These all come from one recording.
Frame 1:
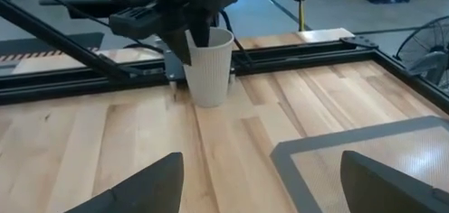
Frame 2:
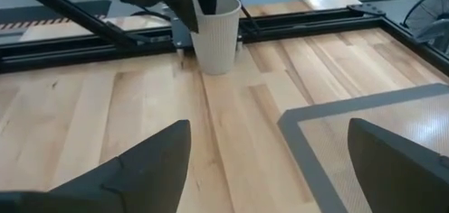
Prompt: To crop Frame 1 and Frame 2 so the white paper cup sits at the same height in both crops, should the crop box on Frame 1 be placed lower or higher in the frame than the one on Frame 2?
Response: lower

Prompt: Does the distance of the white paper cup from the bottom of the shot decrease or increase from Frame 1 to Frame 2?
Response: increase

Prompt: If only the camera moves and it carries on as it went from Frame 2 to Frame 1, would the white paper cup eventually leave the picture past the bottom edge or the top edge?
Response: the bottom edge

